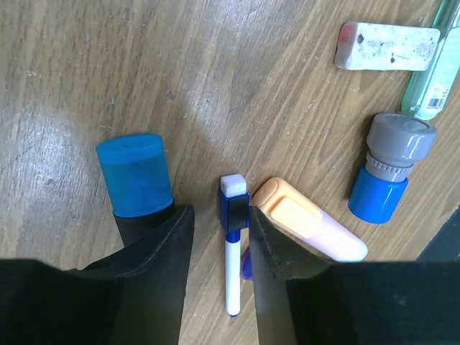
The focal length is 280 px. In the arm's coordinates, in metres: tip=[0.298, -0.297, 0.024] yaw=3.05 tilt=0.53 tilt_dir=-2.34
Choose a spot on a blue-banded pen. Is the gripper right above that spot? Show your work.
Blue-banded pen: pixel (231, 265)
Going straight down, the gripper lands at: (219, 211)
Offset right in the image ≈ 0.008 m
Offset up in the image ≈ -0.043 m
Image right, in the arm's axes = (cos(yaw), sin(yaw)) = (cos(3.05), sin(3.05)) = (-0.996, 0.091)
Image up, in the arm's axes = (-sin(yaw), cos(yaw)) = (-0.091, -0.996)
Move = offset right × image right + offset up × image up = 0.008 × (-0.996, 0.091) + (-0.043) × (-0.091, -0.996) = (-0.004, 0.044) m
Target = tip + move = (0.298, -0.297) + (-0.004, 0.044) = (0.294, -0.253) m
Distance to move = √((-0.004)² + 0.044²) = 0.044 m
Lined up (within 0.02 m)? 0.044 ≥ 0.02, so no
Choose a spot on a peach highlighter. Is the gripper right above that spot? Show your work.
Peach highlighter: pixel (309, 230)
Going straight down, the gripper lands at: (219, 211)
Offset right in the image ≈ 0.054 m
Offset up in the image ≈ -0.022 m
Image right, in the arm's axes = (cos(yaw), sin(yaw)) = (cos(3.05), sin(3.05)) = (-0.996, 0.091)
Image up, in the arm's axes = (-sin(yaw), cos(yaw)) = (-0.091, -0.996)
Move = offset right × image right + offset up × image up = 0.054 × (-0.996, 0.091) + (-0.022) × (-0.091, -0.996) = (-0.052, 0.027) m
Target = tip + move = (0.298, -0.297) + (-0.052, 0.027) = (0.246, -0.270) m
Distance to move = √((-0.052)² + 0.027²) = 0.059 m
Lined up (within 0.02 m)? 0.059 ≥ 0.02, so no
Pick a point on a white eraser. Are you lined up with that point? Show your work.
White eraser: pixel (389, 47)
Going straight down, the gripper lands at: (219, 211)
Offset right in the image ≈ 0.086 m
Offset up in the image ≈ 0.078 m
Image right, in the arm's axes = (cos(yaw), sin(yaw)) = (cos(3.05), sin(3.05)) = (-0.996, 0.091)
Image up, in the arm's axes = (-sin(yaw), cos(yaw)) = (-0.091, -0.996)
Move = offset right × image right + offset up × image up = 0.086 × (-0.996, 0.091) + 0.078 × (-0.091, -0.996) = (-0.093, -0.070) m
Target = tip + move = (0.298, -0.297) + (-0.093, -0.070) = (0.205, -0.367) m
Distance to move = √((-0.093)² + (-0.070)²) = 0.116 m
Lined up (within 0.02 m)? 0.116 ≥ 0.02, so no
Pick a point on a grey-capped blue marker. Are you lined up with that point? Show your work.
Grey-capped blue marker: pixel (389, 172)
Going straight down, the gripper lands at: (219, 211)
Offset right in the image ≈ 0.098 m
Offset up in the image ≈ 0.013 m
Image right, in the arm's axes = (cos(yaw), sin(yaw)) = (cos(3.05), sin(3.05)) = (-0.996, 0.091)
Image up, in the arm's axes = (-sin(yaw), cos(yaw)) = (-0.091, -0.996)
Move = offset right × image right + offset up × image up = 0.098 × (-0.996, 0.091) + 0.013 × (-0.091, -0.996) = (-0.099, -0.004) m
Target = tip + move = (0.298, -0.297) + (-0.099, -0.004) = (0.199, -0.301) m
Distance to move = √((-0.099)² + (-0.004)²) = 0.099 m
Lined up (within 0.02 m)? 0.099 ≥ 0.02, so no
